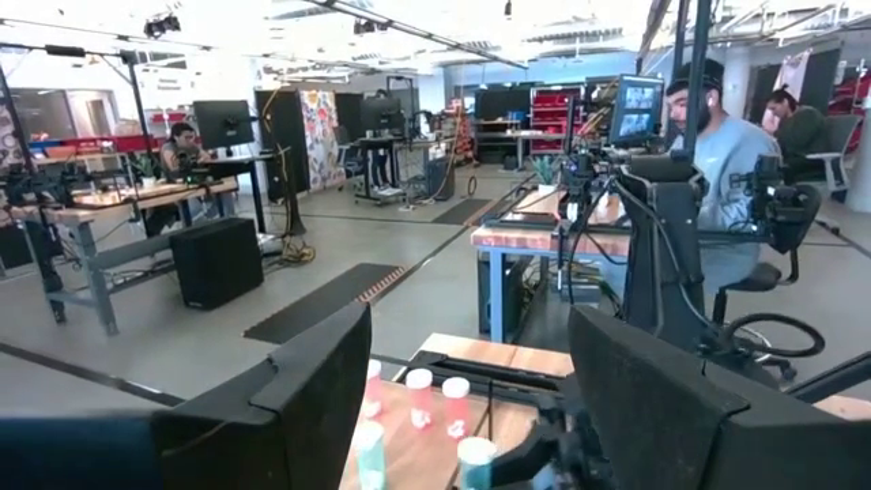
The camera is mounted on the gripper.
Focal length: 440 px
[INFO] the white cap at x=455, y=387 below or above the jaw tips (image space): Below.
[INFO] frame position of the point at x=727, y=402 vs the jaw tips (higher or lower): Lower.
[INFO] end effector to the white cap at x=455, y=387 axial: 28 centimeters.
